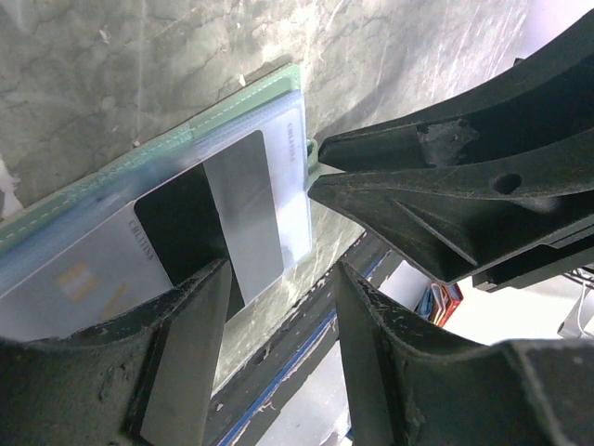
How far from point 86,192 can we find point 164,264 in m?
0.037

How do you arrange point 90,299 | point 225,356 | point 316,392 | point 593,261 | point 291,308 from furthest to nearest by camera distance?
point 316,392 → point 291,308 → point 225,356 → point 593,261 → point 90,299

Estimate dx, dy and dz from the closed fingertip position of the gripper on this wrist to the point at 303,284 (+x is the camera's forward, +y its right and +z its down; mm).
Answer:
(105, 4, 23)

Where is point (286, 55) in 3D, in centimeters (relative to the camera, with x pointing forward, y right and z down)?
(14.9, -0.4, -7.0)

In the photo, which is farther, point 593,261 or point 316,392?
point 316,392

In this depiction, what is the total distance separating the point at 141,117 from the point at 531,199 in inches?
5.15

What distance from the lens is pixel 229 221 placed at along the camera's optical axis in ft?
0.489

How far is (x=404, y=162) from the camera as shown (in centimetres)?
17.7

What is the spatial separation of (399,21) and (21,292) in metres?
0.224

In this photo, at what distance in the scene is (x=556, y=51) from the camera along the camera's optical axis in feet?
0.443

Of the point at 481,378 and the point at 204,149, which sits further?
the point at 204,149

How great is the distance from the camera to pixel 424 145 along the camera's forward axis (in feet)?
0.546

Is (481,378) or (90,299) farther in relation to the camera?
(90,299)

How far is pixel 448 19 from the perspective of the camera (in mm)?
267

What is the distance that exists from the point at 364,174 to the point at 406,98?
141 millimetres

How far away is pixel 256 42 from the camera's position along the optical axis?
0.441 ft

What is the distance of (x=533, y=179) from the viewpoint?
0.389ft

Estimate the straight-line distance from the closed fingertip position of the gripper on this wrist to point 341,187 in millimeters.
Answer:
41

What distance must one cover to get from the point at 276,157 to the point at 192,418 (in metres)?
0.102

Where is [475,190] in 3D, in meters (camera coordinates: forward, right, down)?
(0.129, 0.064, -0.012)

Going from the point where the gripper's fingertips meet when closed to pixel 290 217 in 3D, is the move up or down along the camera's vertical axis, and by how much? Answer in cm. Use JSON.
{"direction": "up", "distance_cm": 2.3}

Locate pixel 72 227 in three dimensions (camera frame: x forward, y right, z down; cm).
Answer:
(10.2, -6.3, 0.1)

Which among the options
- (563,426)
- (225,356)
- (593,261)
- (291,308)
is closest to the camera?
(563,426)

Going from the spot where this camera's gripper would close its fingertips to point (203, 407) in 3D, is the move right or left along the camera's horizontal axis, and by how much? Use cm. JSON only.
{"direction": "left", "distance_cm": 3.2}

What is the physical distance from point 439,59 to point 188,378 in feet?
0.954

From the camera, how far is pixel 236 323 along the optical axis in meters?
0.205

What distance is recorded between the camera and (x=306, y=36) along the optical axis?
0.155 metres
